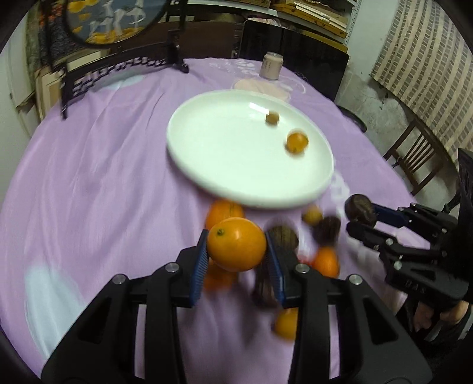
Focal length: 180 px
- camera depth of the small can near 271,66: 47.3 cm.
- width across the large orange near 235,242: 3.5 cm.
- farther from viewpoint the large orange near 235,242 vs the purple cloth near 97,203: The purple cloth.
